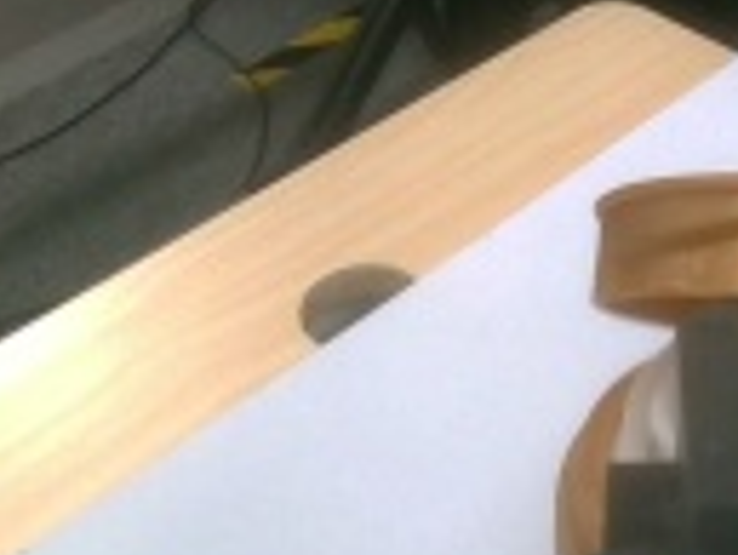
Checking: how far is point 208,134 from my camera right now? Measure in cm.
171.6 cm.
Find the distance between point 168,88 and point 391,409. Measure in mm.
1415 mm.
